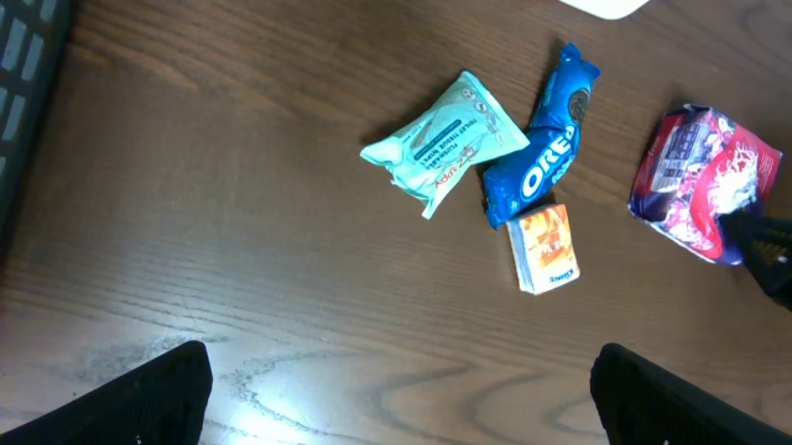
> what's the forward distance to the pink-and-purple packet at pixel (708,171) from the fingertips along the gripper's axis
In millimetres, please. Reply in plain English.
In the gripper's forward direction, the gap from the tips to the pink-and-purple packet at pixel (708,171) measures 297 millimetres.
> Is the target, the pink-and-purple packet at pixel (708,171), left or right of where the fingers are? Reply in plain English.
Relative to the gripper, the pink-and-purple packet at pixel (708,171) is on the right.
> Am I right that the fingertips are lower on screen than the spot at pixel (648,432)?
No.
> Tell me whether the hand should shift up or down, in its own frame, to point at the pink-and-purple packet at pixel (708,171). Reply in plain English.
To aim directly at the pink-and-purple packet at pixel (708,171), the end effector must shift, in its own frame, down.
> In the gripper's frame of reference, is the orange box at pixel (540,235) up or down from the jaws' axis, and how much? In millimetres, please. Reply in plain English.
The TCP, moving up or down in the gripper's frame to center on the orange box at pixel (540,235), needs to go 96 millimetres down.
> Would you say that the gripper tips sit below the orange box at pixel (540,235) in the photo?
Yes.
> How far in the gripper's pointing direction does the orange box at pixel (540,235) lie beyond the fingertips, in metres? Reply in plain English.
Projected onto the approach axis, the distance from the fingertips to the orange box at pixel (540,235) comes to 0.249 metres.
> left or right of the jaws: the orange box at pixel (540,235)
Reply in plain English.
The orange box at pixel (540,235) lies to the gripper's right.
